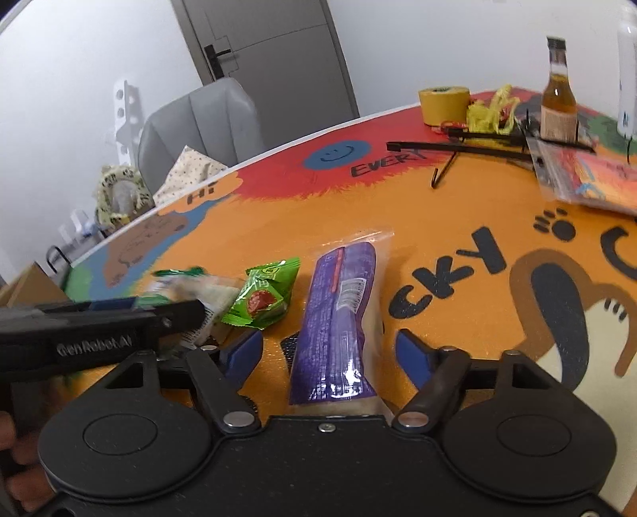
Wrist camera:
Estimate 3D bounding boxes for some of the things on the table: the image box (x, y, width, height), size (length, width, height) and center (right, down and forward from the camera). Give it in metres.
green candy wrapper: [221, 257, 79, 73], [0.064, 0.028, 0.032], [-0.034, 0.028, 0.202] m

